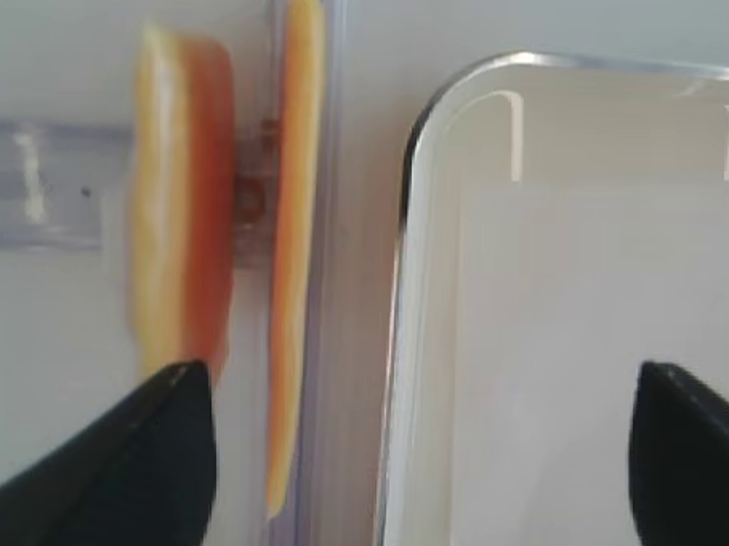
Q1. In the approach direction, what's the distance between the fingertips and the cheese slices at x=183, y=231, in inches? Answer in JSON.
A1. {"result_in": 0.6}

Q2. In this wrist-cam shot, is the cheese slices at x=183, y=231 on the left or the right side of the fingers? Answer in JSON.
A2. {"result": "left"}

